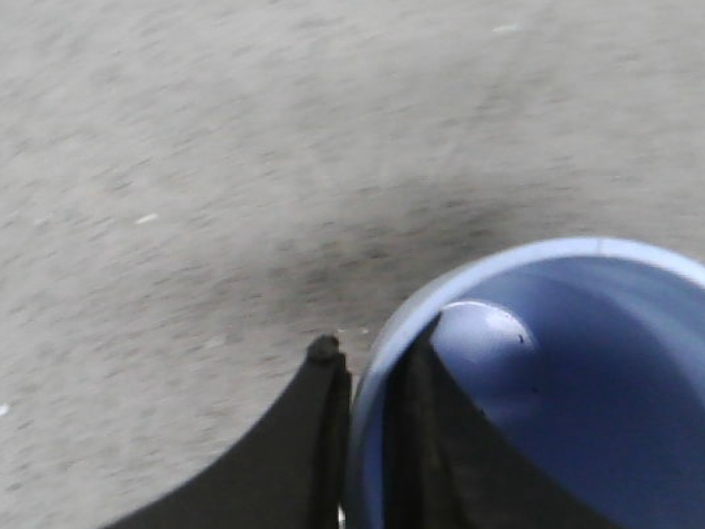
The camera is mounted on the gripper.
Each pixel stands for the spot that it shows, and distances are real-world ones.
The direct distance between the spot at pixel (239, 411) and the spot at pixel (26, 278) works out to 10.1 centimeters.
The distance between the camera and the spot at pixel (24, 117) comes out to 26.9 centimeters.
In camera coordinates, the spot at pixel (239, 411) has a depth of 25.0 centimeters.
